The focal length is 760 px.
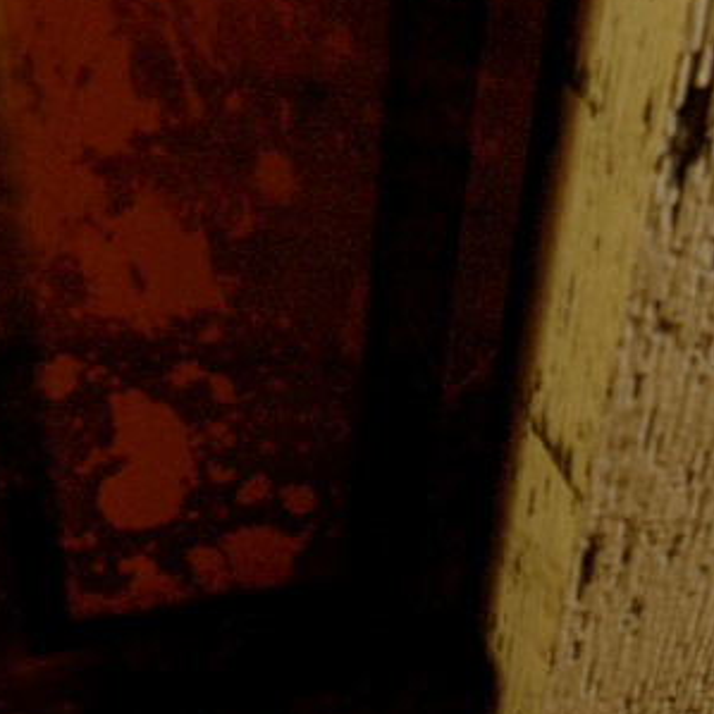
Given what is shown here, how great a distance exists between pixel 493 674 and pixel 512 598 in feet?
0.25

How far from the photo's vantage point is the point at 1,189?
39 centimetres

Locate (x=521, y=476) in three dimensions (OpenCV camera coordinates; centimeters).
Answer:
(12, 9, 53)

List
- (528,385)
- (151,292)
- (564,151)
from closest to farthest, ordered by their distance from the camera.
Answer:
(151,292)
(564,151)
(528,385)

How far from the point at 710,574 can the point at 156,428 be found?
42cm

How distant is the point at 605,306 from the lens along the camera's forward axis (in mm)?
453

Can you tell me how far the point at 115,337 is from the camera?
0.43 m

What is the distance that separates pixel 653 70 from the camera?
0.42 metres

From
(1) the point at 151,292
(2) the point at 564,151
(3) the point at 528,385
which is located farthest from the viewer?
(3) the point at 528,385

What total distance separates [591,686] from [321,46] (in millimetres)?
459

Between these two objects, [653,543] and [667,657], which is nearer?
[653,543]

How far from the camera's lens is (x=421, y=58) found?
0.45m

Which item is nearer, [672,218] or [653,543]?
[672,218]

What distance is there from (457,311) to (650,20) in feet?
0.62

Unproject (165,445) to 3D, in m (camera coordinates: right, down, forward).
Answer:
(-0.11, 0.05, 0.45)

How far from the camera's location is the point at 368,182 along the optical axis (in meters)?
0.46

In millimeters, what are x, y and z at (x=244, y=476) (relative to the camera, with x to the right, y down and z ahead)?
(-68, 78, 477)

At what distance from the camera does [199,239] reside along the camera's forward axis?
0.43 meters

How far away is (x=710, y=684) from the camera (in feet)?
1.95

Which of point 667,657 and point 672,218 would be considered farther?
point 667,657

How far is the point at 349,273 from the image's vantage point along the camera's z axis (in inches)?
18.4

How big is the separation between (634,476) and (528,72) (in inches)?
10.1

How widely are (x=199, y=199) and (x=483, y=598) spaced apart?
1.19ft
